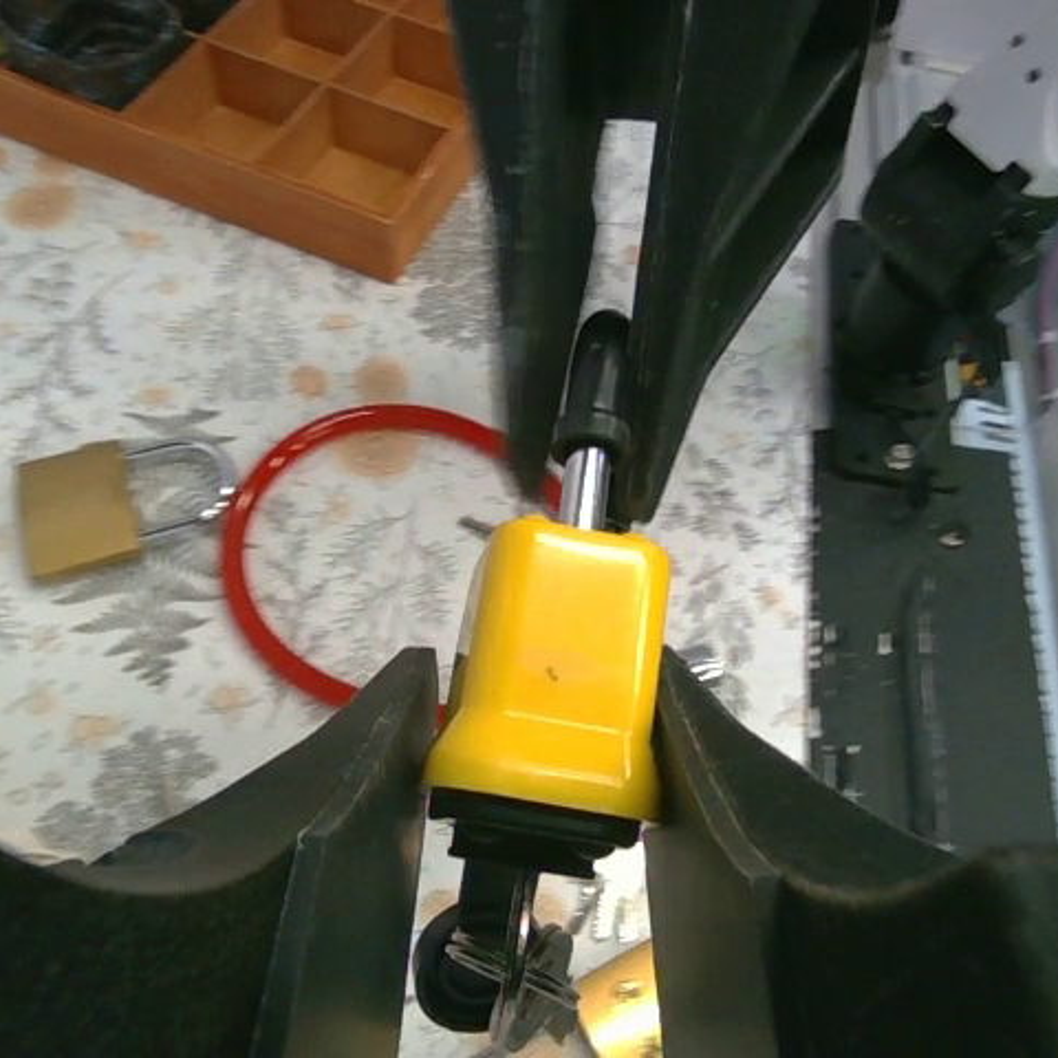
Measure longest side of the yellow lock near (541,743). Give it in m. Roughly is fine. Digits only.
0.03
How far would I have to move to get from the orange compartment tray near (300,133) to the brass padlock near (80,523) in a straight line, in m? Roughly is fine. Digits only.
0.27
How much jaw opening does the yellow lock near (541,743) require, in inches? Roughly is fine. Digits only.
1
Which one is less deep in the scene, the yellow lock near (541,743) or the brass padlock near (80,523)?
yellow lock
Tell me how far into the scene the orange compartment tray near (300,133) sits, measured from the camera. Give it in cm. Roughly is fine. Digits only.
56
